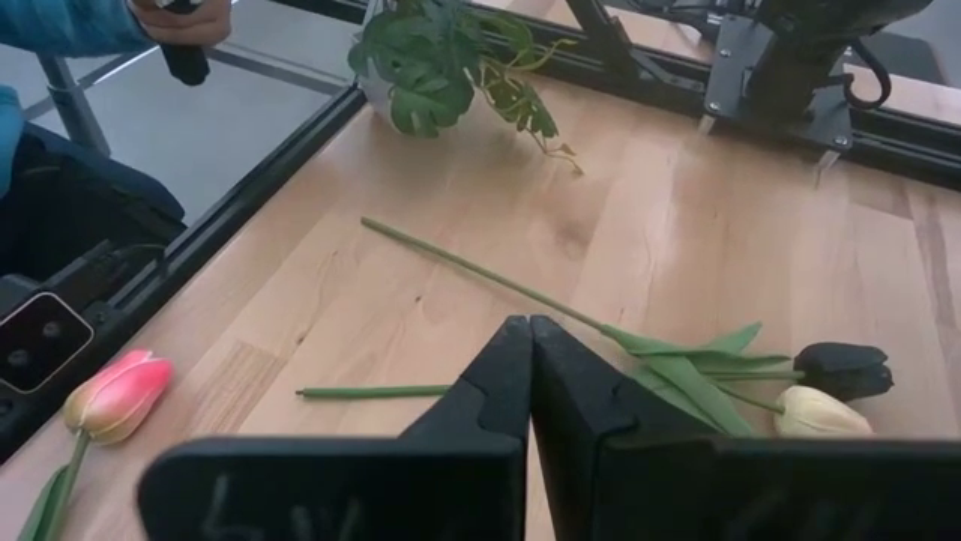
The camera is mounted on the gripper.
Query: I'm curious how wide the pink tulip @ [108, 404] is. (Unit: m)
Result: 0.031 m
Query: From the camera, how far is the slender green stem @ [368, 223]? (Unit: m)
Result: 0.352 m
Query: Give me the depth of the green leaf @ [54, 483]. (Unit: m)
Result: 0.229 m
